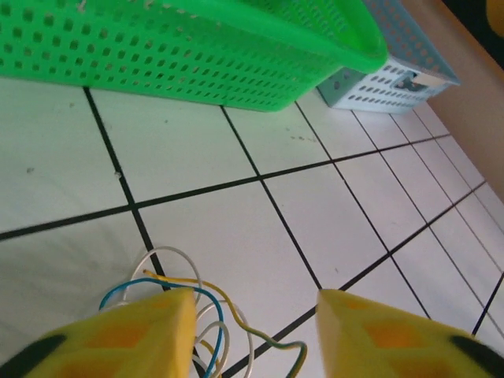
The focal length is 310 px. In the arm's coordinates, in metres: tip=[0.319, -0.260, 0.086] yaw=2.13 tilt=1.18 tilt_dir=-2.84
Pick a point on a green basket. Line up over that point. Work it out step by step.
Green basket: at (253, 54)
Spot straight below the gripper: (166, 346)
Error right in the image ≈ 0.002 m
Error up in the image ≈ 0.151 m
Image right, in the arm's axes = (cos(yaw), sin(yaw)) = (cos(2.13), sin(2.13)) = (-0.531, 0.848)
Image up, in the arm's axes = (-sin(yaw), cos(yaw)) = (-0.848, -0.531)
Move = error right · image right + error up · image up = 0.002 · (-0.531, 0.848) + 0.151 · (-0.848, -0.531) = (-0.129, -0.078) m
Goal = tip + move = (0.319, -0.260) + (-0.129, -0.078) = (0.190, -0.338) m
Length of the move = √((-0.129)² + (-0.078)²) = 0.151 m
Already lined up (within 0.02 m)? 0.151 ≥ 0.02, so no
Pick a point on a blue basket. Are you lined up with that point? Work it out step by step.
Blue basket: at (415, 74)
Spot straight below the gripper: (166, 346)
Error right in the image ≈ 0.196 m
Error up in the image ≈ 0.270 m
Image right, in the arm's axes = (cos(yaw), sin(yaw)) = (cos(2.13), sin(2.13)) = (-0.531, 0.848)
Image up, in the arm's axes = (-sin(yaw), cos(yaw)) = (-0.848, -0.531)
Move = error right · image right + error up · image up = 0.196 · (-0.531, 0.848) + 0.270 · (-0.848, -0.531) = (-0.333, 0.023) m
Goal = tip + move = (0.319, -0.260) + (-0.333, 0.023) = (-0.014, -0.237) m
Length of the move = √((-0.333)² + 0.023²) = 0.334 m
Lined up (within 0.02 m)? 0.334 ≥ 0.02, so no
